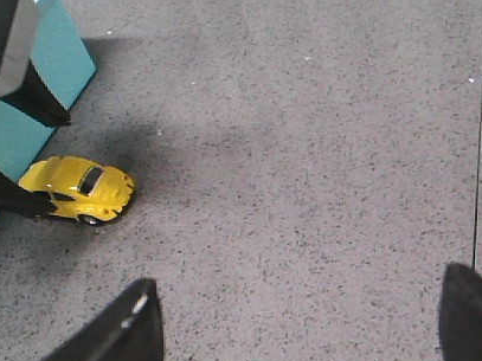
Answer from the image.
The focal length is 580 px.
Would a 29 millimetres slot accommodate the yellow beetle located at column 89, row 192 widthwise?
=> No
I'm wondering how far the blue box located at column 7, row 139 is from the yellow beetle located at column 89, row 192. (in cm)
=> 11.1 centimetres
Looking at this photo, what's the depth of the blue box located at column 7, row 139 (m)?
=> 0.495 metres
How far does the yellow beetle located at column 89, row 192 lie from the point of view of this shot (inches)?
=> 17.3 inches
